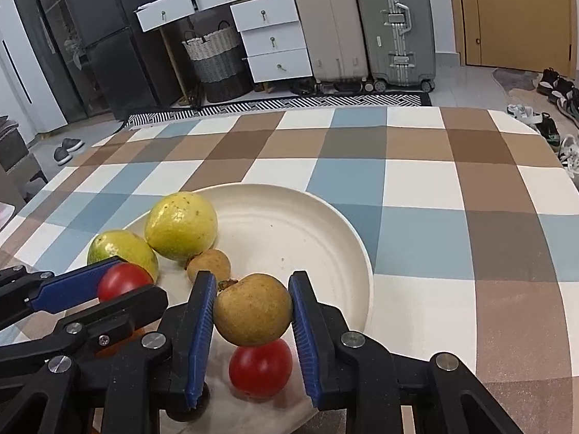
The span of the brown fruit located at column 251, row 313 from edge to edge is 2.8 centimetres.
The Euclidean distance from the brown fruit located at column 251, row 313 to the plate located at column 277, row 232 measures 12.4 centimetres.
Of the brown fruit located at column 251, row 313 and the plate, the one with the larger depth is the plate.
